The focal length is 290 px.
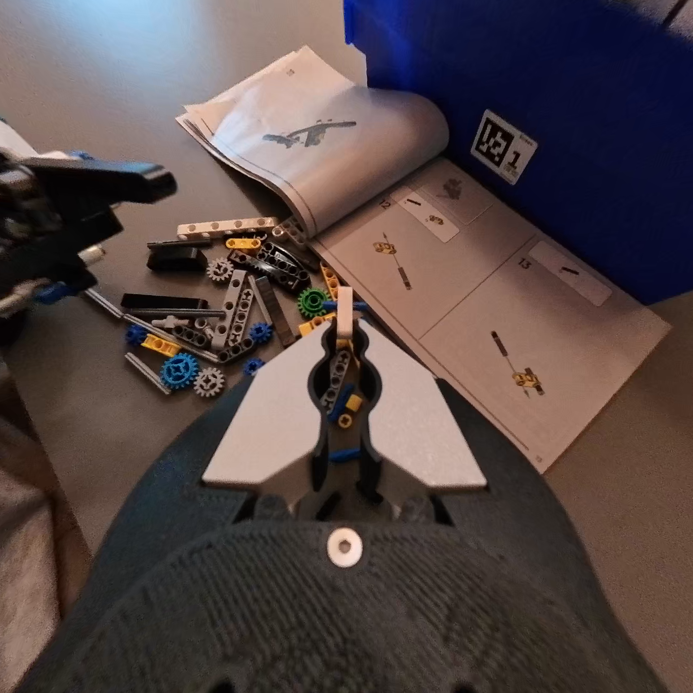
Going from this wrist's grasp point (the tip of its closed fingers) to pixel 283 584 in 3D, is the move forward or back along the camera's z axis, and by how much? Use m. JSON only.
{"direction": "back", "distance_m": 0.107}

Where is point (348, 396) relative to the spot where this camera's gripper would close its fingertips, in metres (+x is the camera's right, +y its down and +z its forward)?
(0.001, 0.043, 0.014)

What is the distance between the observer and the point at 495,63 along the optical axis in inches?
6.14

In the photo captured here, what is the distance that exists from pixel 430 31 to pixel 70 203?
0.213 metres

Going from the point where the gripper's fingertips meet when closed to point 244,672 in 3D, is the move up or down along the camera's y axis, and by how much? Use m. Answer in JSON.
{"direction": "down", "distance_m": 0.057}

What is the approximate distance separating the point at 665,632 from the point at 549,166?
240 millimetres

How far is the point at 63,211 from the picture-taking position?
85mm

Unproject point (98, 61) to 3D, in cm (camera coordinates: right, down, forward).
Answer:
(-23.0, -26.5, 27.0)

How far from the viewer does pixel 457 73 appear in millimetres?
176

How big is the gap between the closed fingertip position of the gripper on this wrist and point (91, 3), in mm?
451

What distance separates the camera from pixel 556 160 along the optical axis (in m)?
0.164

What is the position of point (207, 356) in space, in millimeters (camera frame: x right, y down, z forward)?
(-84, 6, 176)

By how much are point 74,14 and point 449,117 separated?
399 millimetres

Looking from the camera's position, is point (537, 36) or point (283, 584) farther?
point (537, 36)

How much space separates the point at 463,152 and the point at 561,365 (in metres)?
0.161

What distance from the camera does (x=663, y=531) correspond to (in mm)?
145

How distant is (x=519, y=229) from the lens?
0.199 m

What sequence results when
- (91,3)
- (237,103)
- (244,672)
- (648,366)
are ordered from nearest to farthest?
(244,672), (648,366), (237,103), (91,3)

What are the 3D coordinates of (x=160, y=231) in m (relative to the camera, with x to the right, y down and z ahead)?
(-0.134, -0.083, 0.210)

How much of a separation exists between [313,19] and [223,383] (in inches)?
14.11

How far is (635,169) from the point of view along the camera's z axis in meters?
0.138

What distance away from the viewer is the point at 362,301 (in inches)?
7.17

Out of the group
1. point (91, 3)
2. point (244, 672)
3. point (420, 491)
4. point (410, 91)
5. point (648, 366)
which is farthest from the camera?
point (91, 3)

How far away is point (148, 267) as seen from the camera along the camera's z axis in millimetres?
196

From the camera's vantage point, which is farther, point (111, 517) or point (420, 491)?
point (111, 517)

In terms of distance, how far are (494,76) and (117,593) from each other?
0.823ft
